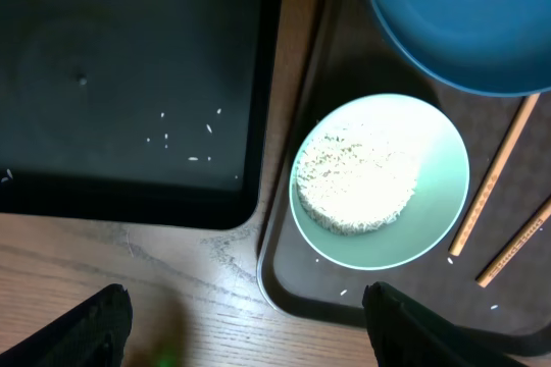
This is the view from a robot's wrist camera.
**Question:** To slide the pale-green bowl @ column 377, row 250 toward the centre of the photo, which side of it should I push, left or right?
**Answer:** right

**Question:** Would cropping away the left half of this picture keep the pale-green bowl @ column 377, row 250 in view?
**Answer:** yes

